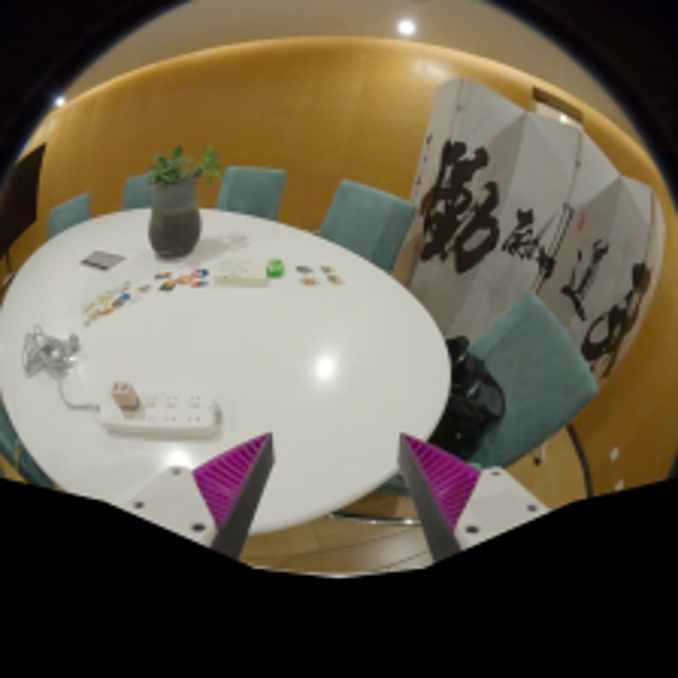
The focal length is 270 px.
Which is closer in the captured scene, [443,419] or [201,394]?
[201,394]

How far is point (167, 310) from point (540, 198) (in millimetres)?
1592

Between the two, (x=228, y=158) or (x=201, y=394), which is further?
(x=228, y=158)

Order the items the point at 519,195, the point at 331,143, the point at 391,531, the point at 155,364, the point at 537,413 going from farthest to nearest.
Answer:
the point at 331,143, the point at 519,195, the point at 391,531, the point at 537,413, the point at 155,364

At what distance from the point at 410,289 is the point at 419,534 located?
53.41 inches

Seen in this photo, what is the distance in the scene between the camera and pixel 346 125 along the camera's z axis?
75.00 inches

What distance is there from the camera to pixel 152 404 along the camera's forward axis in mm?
341

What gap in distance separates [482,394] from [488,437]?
0.432 ft

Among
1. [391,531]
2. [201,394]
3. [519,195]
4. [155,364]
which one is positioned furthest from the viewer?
[519,195]

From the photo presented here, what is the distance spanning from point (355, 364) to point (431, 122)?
155.1 centimetres

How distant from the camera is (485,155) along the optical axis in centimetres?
95.4

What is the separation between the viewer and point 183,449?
32.9cm

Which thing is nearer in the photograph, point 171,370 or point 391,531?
point 171,370

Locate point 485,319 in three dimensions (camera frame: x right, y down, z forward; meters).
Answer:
(0.884, -0.113, 1.425)

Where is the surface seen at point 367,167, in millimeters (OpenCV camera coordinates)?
(268, -1609, 2124)

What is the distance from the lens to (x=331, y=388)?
49.2cm

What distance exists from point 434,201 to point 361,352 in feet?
3.473

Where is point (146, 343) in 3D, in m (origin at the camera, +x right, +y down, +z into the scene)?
(-0.420, 0.012, 0.464)

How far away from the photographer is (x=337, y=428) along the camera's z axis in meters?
0.429

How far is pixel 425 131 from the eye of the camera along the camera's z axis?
67.12 inches

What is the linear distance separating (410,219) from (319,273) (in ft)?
2.170

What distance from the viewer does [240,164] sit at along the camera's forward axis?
2.354m

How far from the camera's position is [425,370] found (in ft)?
1.905
